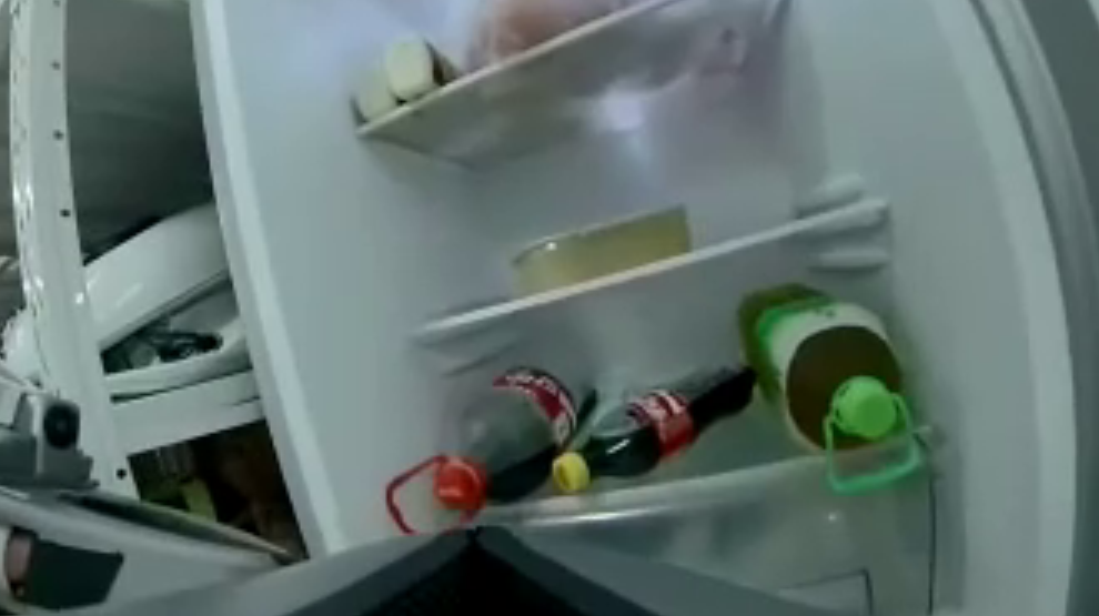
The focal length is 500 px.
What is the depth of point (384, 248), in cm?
45.9
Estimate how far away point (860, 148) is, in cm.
32.4
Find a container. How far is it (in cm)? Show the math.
Position in the image: (601, 248)
Edge pixels: (513, 272), (691, 230)
Size in the image = sqrt((691 - 513)^2 + (272 - 230)^2) = 183 px
True size ≈ 16.5 cm
Distance = focal length * true size / size in the image = 500 * 16.5 / 183 = 45.1 cm
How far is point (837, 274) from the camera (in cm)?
44.9
